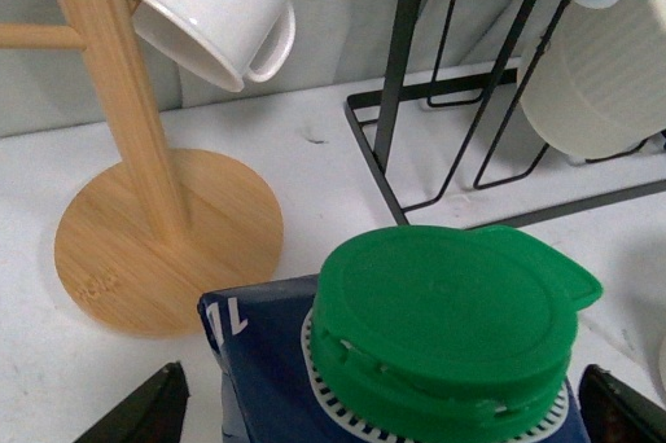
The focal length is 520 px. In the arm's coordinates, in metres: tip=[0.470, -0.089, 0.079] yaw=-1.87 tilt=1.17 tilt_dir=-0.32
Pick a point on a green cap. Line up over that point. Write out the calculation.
Green cap: at (448, 329)
Spot straight below the gripper: (370, 368)
Error right in the image ~ 0.003 m
Error up in the image ~ -0.015 m (as if seen from straight overhead; perspective puts the point's pixel above the landing spot)
Image right, in the arm's axes = (cos(yaw), sin(yaw)) = (cos(-1.87), sin(-1.87)) = (-0.295, -0.956)
Image up, in the arm's axes = (-sin(yaw), cos(yaw)) = (0.956, -0.295)
Move = error right * image right + error up * image up = 0.003 * (-0.295, -0.956) + (-0.015) * (0.956, -0.295) = (-0.015, 0.002) m
Goal = tip + move = (0.470, -0.089) + (-0.015, 0.002) = (0.455, -0.087) m
Length of the move = sqrt((-0.015)**2 + 0.002**2) = 0.015 m
Lined up before the move (within 0.02 m)? 0.015 < 0.02, so yes
